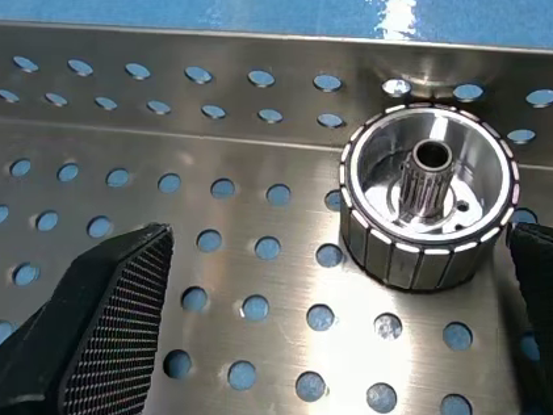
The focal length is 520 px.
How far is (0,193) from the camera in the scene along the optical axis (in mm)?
144

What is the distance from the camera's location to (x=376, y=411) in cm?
10.7

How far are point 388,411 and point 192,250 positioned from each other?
0.190 ft

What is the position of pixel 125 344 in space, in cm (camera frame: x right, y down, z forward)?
(-2.2, 2.0, 7.6)

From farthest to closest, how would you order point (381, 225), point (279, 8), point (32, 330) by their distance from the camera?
point (279, 8) → point (381, 225) → point (32, 330)

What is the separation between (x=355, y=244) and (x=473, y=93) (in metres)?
0.043

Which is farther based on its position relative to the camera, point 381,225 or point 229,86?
point 229,86

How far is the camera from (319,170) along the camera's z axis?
13.4 cm

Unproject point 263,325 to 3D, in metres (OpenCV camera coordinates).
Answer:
(-0.003, 0.026, 0.118)

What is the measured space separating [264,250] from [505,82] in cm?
6.6

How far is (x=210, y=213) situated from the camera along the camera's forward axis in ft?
0.435

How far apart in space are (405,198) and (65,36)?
0.294 feet

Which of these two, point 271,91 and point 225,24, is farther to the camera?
point 225,24

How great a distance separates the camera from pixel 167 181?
140 millimetres

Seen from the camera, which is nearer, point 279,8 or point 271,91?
point 271,91

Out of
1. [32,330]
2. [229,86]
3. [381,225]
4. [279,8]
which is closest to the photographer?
[32,330]

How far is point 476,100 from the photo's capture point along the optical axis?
114 mm

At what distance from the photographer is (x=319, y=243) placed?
0.125 metres

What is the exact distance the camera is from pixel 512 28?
5.67 inches

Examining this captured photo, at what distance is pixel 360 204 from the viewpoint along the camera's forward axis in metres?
0.105

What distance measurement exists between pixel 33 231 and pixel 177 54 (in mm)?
61

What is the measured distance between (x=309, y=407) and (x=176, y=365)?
31 millimetres

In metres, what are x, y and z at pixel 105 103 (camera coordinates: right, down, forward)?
(-0.048, -0.029, 0.142)
